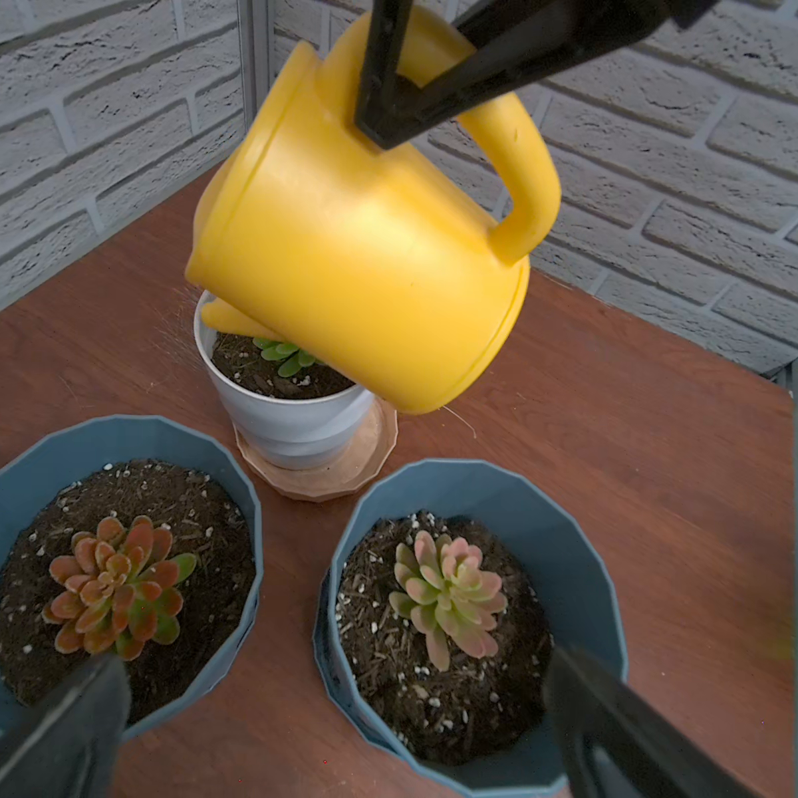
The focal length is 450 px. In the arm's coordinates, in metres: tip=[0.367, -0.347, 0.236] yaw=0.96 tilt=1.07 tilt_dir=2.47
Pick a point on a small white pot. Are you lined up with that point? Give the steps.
Small white pot: pixel (292, 420)
Where the gripper would land if it went straight down: (299, 713)
Gap right in the picture ≈ -0.015 m
Gap up in the picture ≈ 0.141 m
Picture right, in the arm's axes = (cos(yaw), sin(yaw)) = (cos(0.96), sin(0.96)) = (0.574, 0.819)
Picture up, in the arm's axes = (-sin(yaw), cos(yaw)) = (-0.819, 0.574)
Move = gap right * picture right + gap up * picture up = -0.015 * (0.574, 0.819) + 0.141 * (-0.819, 0.574) = (-0.124, 0.069) m
New position = tip + move = (0.367, -0.347) + (-0.124, 0.069) = (0.243, -0.278) m
Distance to move = sqrt((-0.124)^2 + 0.069^2) = 0.142 m
Lined up (within 0.02 m)? 0.142 >= 0.02, so no
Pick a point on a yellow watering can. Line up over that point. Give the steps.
Yellow watering can: pixel (362, 277)
Where the gripper would land if it went straight down: (299, 713)
Gap right in the picture ≈ 0.009 m
Gap up in the picture ≈ 0.118 m
Picture right, in the arm's axes = (cos(yaw), sin(yaw)) = (cos(0.96), sin(0.96)) = (0.574, 0.819)
Picture up, in the arm's axes = (-sin(yaw), cos(yaw)) = (-0.819, 0.574)
Move = gap right * picture right + gap up * picture up = 0.009 * (0.574, 0.819) + 0.118 * (-0.819, 0.574) = (-0.091, 0.075) m
New position = tip + move = (0.367, -0.347) + (-0.091, 0.075) = (0.276, -0.272) m
Distance to move = sqrt((-0.091)^2 + 0.075^2) = 0.118 m
Lined up before moving (within 0.02 m)? 0.118 >= 0.02, so no
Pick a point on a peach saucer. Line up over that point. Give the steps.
Peach saucer: pixel (335, 477)
Where the gripper would land if it went straight down: (299, 713)
Gap right in the picture ≈ 0.022 m
Gap up in the picture ≈ 0.153 m
Picture right, in the arm's axes = (cos(yaw), sin(yaw)) = (cos(0.96), sin(0.96)) = (0.574, 0.819)
Picture up, in the arm's axes = (-sin(yaw), cos(yaw)) = (-0.819, 0.574)
Move = gap right * picture right + gap up * picture up = 0.022 * (0.574, 0.819) + 0.153 * (-0.819, 0.574) = (-0.113, 0.106) m
New position = tip + move = (0.367, -0.347) + (-0.113, 0.106) = (0.254, -0.241) m
Distance to move = sqrt((-0.113)^2 + 0.106^2) = 0.155 m
Lined up before moving (within 0.02 m)? 0.155 >= 0.02, so no
